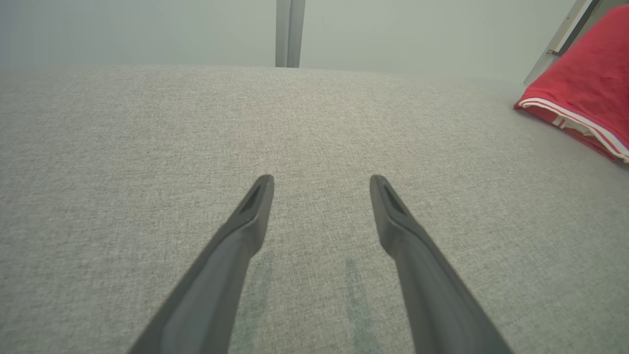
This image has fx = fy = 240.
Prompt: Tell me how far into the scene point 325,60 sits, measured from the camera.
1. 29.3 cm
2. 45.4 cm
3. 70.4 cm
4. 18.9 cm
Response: 3. 70.4 cm

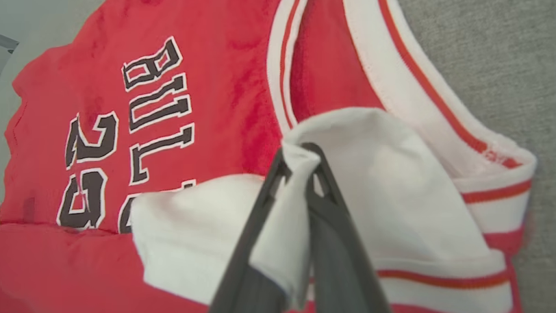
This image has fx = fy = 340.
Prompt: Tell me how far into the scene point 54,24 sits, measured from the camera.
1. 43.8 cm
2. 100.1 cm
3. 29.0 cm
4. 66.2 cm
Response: 1. 43.8 cm

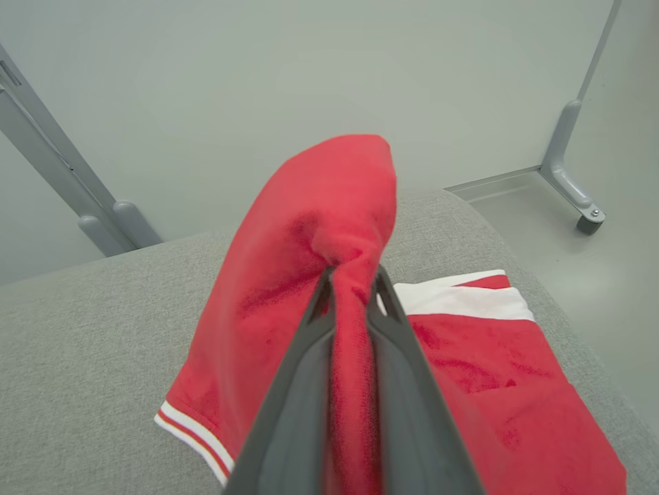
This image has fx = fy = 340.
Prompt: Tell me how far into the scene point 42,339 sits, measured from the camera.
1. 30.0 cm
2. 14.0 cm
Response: 1. 30.0 cm

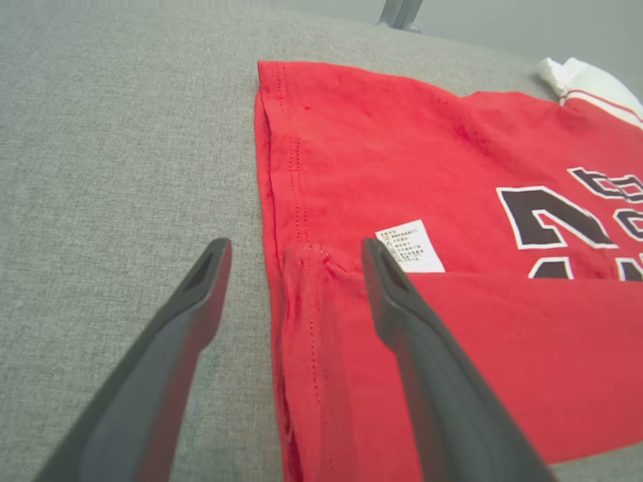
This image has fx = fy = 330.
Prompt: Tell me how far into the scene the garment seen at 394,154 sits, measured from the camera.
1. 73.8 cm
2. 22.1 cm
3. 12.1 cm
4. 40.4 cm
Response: 2. 22.1 cm

